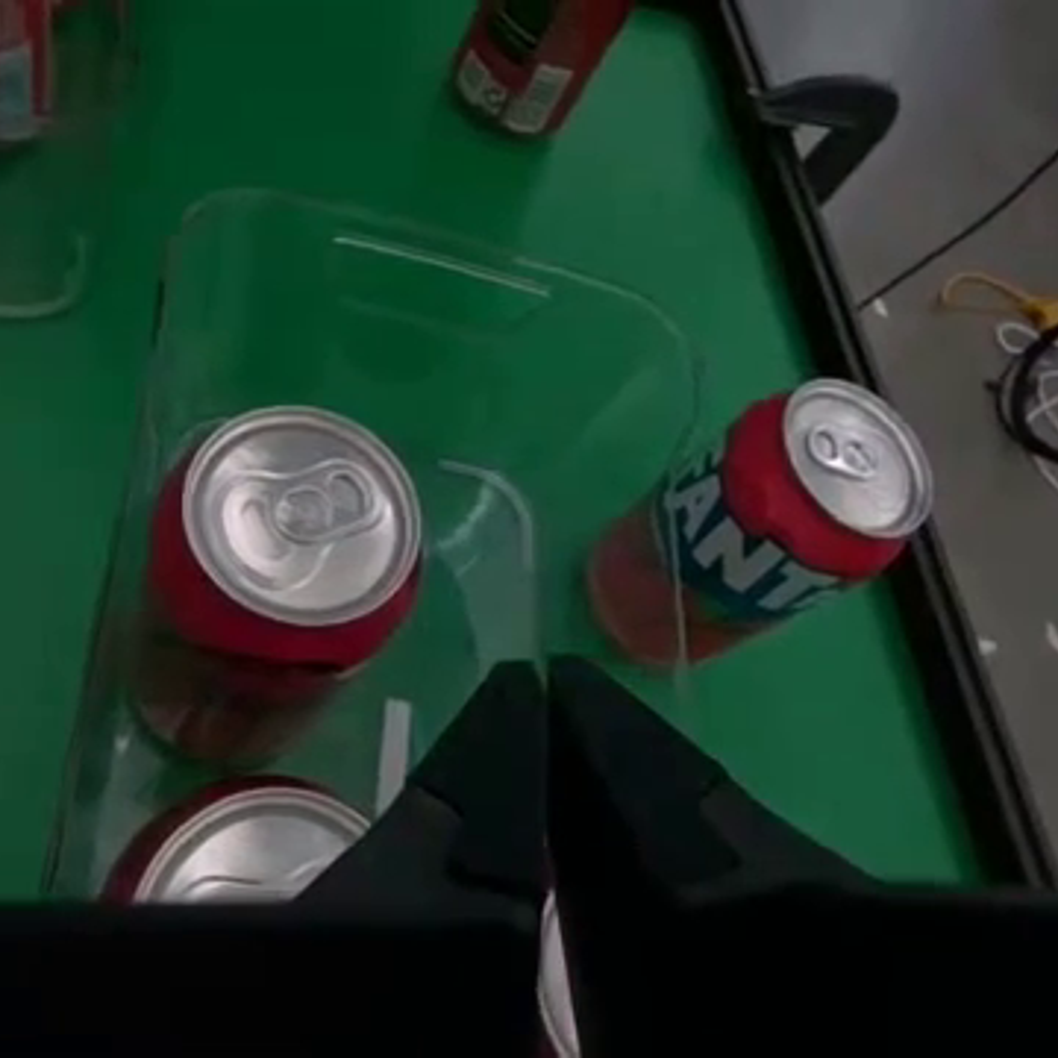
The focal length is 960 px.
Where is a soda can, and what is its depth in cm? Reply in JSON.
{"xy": [530, 48], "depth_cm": 43.9}
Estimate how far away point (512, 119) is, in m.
0.473
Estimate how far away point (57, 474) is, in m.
0.337
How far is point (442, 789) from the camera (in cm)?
7.3
